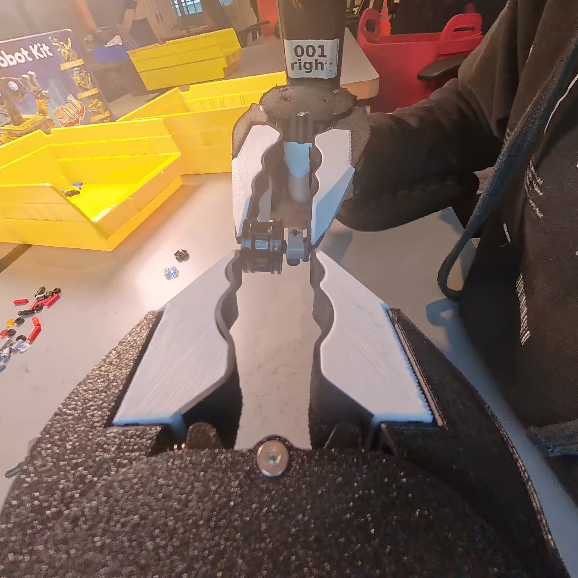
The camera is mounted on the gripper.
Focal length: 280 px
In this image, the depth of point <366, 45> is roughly 0.835 m.
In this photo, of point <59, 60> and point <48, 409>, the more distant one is point <59, 60>.
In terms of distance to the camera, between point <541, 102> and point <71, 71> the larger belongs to point <71, 71>.
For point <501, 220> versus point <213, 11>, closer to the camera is point <501, 220>.
